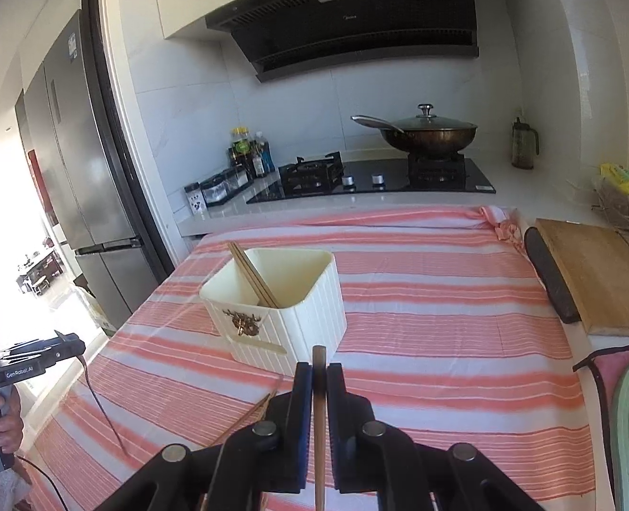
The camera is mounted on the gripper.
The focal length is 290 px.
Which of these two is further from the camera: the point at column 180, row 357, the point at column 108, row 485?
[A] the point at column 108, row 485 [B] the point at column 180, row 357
[B]
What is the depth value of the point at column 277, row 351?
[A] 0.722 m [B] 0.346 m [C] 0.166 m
[B]
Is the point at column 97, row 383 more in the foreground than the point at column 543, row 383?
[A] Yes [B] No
[B]
